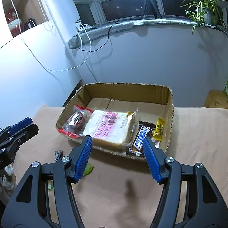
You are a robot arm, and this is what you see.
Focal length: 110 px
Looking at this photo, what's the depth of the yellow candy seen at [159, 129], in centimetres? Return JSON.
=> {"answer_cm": 21.1}
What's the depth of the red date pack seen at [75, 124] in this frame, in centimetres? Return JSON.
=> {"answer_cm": 23.4}
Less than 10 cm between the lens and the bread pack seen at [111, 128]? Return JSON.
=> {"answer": false}
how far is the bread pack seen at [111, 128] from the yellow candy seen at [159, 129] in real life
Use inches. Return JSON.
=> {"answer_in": 3.9}
